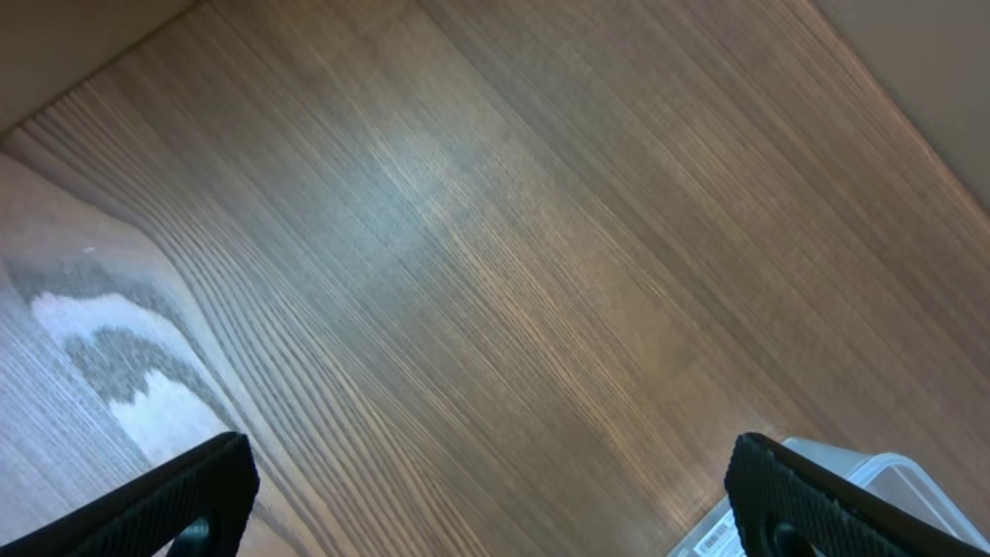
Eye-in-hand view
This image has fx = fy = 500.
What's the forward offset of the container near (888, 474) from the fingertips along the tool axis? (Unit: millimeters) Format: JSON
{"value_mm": 170}

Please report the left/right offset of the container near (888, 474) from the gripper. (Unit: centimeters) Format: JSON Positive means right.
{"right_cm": 26.1}

